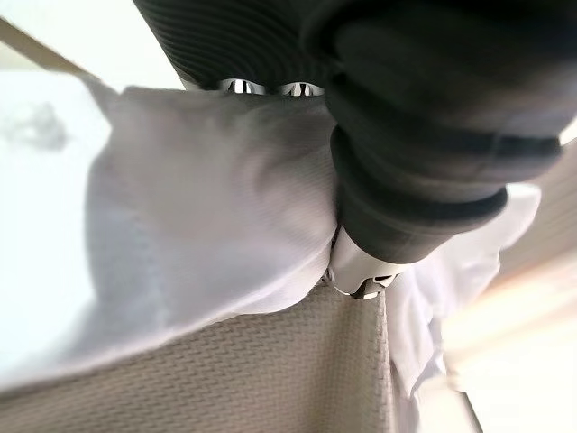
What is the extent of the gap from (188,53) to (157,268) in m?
0.071

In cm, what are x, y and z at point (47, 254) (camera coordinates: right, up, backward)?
(-8.0, -0.7, -9.0)

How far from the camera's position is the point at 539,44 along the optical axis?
36 mm

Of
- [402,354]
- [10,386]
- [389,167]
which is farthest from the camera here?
[402,354]

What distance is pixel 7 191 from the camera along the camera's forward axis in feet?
0.298

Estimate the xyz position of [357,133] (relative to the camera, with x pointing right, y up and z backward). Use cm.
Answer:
(1.4, 2.1, -6.0)

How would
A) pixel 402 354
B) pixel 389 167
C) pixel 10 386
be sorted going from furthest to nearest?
pixel 402 354
pixel 10 386
pixel 389 167

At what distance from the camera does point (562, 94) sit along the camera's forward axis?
0.135 ft

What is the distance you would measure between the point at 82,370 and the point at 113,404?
19 mm

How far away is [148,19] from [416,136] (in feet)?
0.280

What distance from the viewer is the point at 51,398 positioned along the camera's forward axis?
92 mm

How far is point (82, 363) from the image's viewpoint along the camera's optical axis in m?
0.086

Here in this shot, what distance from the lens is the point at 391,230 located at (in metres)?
0.077

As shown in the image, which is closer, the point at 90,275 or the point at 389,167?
the point at 389,167

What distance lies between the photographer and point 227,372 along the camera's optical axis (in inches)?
3.90

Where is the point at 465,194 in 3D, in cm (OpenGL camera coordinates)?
(3.8, 0.8, -6.2)

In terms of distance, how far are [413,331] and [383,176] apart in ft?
0.409

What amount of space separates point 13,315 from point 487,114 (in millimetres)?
128

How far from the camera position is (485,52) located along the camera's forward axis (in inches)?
1.50

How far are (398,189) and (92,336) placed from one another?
0.327ft

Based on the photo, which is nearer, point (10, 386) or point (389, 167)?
point (389, 167)

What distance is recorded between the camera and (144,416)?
9.7 centimetres

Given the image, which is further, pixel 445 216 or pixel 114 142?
pixel 114 142
